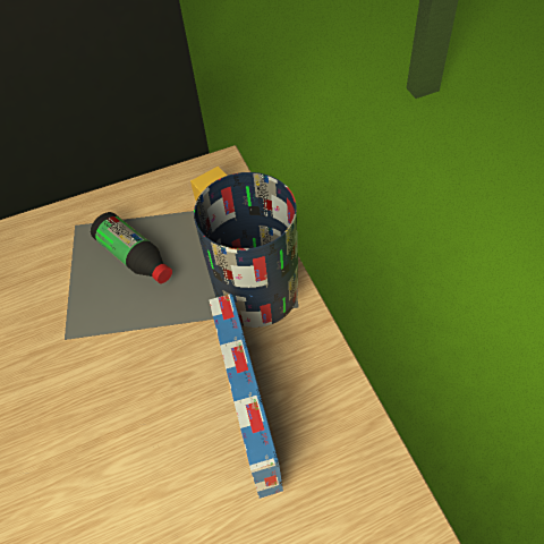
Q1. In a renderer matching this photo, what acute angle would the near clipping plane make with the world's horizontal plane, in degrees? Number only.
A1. 35

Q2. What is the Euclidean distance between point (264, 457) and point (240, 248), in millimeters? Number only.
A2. 385

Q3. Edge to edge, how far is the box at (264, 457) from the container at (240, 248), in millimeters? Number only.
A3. 18

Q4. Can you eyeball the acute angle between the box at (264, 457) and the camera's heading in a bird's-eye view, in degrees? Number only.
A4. 10

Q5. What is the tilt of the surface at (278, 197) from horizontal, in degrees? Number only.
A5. 90

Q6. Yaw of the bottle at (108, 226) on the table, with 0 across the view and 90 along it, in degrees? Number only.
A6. 43

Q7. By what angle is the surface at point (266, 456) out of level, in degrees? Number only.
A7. 0

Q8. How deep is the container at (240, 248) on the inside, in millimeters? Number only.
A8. 196

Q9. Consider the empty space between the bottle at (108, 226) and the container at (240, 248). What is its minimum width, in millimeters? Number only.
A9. 72

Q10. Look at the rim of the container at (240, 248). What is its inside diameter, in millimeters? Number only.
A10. 135

